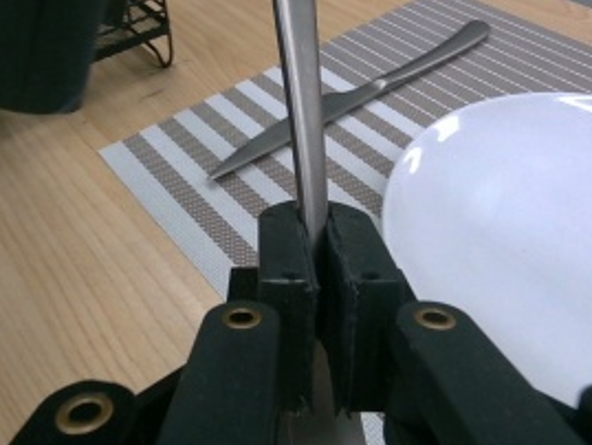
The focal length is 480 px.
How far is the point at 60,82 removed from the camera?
69 millimetres

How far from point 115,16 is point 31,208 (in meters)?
0.13

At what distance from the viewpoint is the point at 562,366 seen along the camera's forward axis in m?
0.18

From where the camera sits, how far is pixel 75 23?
65 mm

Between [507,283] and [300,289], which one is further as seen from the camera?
[507,283]

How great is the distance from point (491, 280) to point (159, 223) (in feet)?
0.49

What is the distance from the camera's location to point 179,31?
0.34 m

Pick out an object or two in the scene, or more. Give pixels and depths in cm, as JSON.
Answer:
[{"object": "white plate", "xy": [575, 234], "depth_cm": 21.9}, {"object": "thin metal utensil", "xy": [296, 80], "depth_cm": 8.4}, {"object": "knife", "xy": [355, 102], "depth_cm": 27.8}]

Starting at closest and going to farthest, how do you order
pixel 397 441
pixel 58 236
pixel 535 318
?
pixel 397 441
pixel 535 318
pixel 58 236

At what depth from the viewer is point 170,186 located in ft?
0.79

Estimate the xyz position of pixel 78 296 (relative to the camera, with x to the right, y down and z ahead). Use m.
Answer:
(-0.094, 0.032, 0.200)

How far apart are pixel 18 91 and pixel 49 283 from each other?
16.0 centimetres

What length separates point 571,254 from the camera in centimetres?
21.2

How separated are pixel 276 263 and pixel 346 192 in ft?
0.53

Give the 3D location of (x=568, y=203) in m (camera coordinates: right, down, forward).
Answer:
(0.127, -0.009, 0.230)

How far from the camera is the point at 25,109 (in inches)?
2.69

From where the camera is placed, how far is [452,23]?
34.6 cm

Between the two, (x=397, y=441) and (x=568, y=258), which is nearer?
(x=397, y=441)
